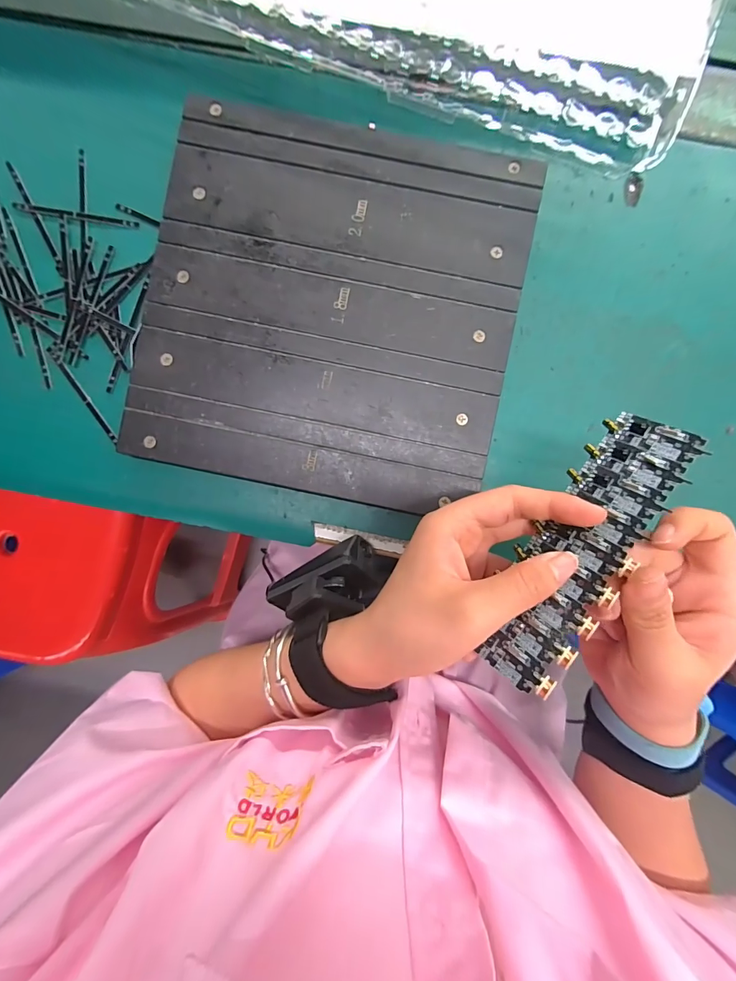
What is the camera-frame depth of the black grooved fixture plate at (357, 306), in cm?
24.3
